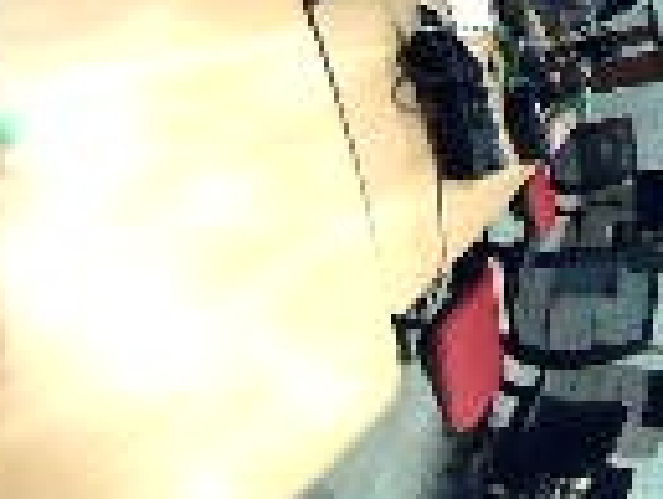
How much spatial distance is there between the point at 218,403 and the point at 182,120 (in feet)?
0.565

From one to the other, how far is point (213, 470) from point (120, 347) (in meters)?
0.109

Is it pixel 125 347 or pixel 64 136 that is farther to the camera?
pixel 125 347

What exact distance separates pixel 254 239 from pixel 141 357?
9.9 centimetres

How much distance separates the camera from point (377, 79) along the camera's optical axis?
422mm

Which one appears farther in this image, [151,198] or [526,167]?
[526,167]

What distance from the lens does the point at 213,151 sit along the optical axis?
8.46 inches

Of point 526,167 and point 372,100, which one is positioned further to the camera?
point 526,167

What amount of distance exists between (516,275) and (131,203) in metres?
1.075

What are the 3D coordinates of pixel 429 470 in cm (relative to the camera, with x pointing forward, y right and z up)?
(220.3, 64.7, -129.5)

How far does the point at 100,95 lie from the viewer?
162 millimetres

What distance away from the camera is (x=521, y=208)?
1.791 m

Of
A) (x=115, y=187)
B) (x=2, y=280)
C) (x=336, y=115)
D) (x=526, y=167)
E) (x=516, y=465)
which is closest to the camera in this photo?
(x=2, y=280)

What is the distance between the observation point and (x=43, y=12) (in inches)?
5.27

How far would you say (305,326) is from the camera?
0.278 m

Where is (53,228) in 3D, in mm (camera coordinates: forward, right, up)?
(149, -128, 8)

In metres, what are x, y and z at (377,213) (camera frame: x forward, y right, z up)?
(0.420, 0.050, 0.037)

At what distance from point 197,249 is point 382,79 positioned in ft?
1.063

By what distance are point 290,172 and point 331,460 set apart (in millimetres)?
236

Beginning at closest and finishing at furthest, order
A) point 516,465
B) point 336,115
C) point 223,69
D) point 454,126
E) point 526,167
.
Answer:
point 223,69
point 336,115
point 454,126
point 526,167
point 516,465

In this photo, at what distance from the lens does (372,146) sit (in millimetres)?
411

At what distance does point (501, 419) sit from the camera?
9.079ft

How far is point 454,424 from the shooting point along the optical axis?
1175 millimetres
